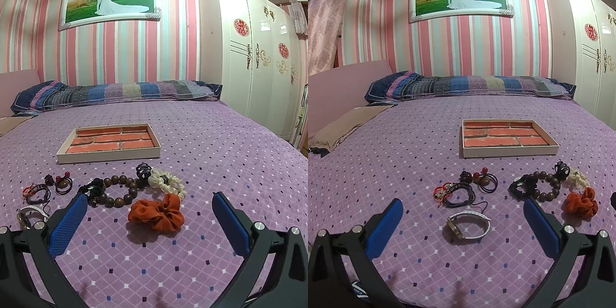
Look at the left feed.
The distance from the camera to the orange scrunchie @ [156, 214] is 21.8cm.
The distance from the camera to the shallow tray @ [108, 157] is 44.1cm.
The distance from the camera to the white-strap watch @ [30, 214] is 23.7cm.
